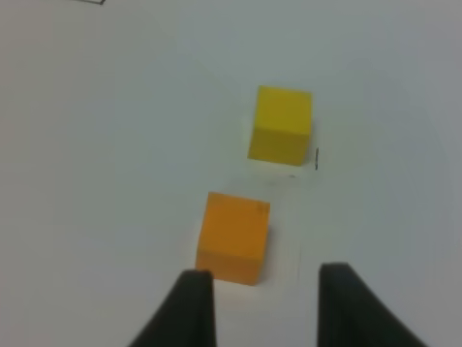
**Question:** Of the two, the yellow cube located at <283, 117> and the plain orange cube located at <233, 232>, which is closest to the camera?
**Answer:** The plain orange cube

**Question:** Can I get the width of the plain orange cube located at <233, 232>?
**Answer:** Around 3.9 cm

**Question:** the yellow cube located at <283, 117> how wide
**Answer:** Around 4.0 cm

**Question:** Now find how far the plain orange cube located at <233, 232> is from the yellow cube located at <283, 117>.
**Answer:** Around 9.9 cm

